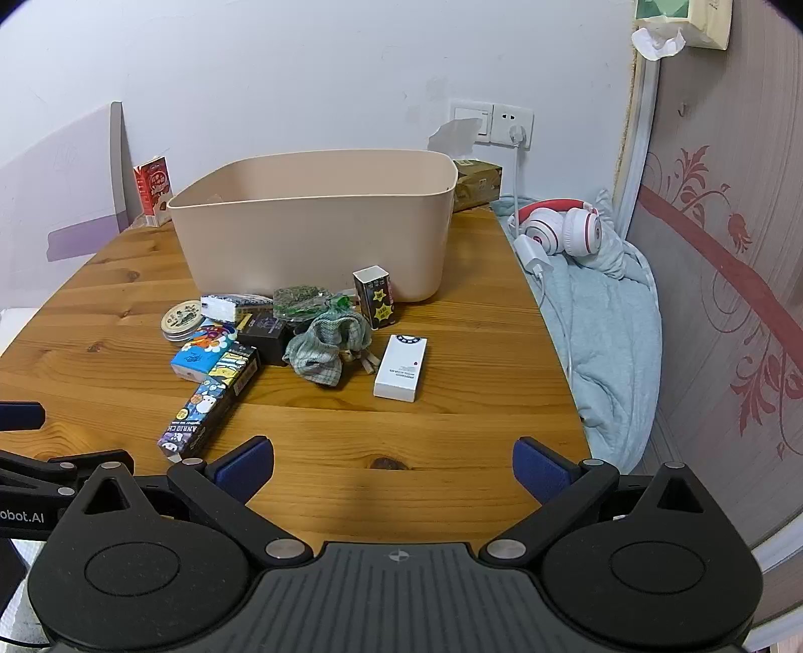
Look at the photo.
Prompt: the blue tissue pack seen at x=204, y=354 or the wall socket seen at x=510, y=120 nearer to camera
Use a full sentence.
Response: In the comparison between the blue tissue pack seen at x=204, y=354 and the wall socket seen at x=510, y=120, the closer to the camera is the blue tissue pack.

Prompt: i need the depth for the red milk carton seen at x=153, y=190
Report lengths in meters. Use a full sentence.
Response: Relative to the camera, the red milk carton seen at x=153, y=190 sits at a depth of 0.547 meters.

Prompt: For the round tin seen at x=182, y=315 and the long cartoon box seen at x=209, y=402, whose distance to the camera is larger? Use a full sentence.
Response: Comparing how far the round tin seen at x=182, y=315 and the long cartoon box seen at x=209, y=402 are from the camera, the farther is the round tin.

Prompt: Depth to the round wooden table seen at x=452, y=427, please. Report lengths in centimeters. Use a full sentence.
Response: The z-distance from the camera to the round wooden table seen at x=452, y=427 is 26.7 centimeters.

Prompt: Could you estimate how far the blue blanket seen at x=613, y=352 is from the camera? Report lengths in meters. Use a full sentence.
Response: From the lens, the blue blanket seen at x=613, y=352 is about 0.509 meters away.

